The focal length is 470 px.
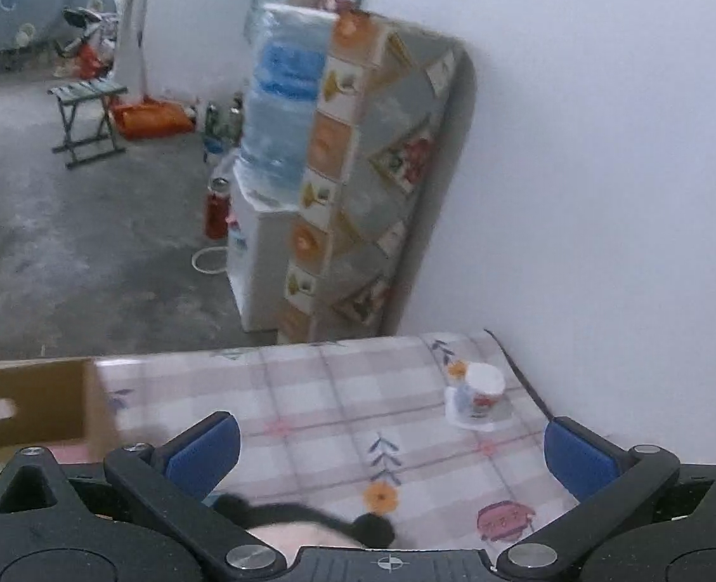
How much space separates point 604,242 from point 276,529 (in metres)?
0.446

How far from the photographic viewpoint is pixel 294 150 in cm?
90.1

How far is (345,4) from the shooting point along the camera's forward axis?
0.799 meters

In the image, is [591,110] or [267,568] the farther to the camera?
[591,110]

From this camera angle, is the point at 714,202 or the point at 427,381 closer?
the point at 714,202

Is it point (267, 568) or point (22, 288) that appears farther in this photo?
point (22, 288)

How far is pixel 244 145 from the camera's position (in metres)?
0.978

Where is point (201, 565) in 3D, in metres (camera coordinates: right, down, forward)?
(-0.025, 0.042, 0.063)

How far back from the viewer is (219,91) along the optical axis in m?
2.099

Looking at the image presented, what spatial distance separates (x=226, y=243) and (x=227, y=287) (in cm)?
20.3

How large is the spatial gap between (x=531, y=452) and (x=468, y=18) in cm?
65.6

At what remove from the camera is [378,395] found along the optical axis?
52.8 centimetres

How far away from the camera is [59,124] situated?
6.364ft

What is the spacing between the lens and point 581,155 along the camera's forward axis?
0.510 meters

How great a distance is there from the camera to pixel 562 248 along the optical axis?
55.0cm

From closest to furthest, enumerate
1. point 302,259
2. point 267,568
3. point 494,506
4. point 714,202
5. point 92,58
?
1. point 267,568
2. point 714,202
3. point 494,506
4. point 302,259
5. point 92,58

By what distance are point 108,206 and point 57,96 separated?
2.000 ft

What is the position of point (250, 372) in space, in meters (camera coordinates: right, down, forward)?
(-0.120, 0.090, 0.515)

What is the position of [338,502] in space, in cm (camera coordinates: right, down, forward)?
(-2.1, 19.8, 41.7)

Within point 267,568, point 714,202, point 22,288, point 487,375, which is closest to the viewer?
point 267,568

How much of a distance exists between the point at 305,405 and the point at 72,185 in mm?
1551

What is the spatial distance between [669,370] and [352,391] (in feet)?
1.141

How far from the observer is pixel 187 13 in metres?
1.899
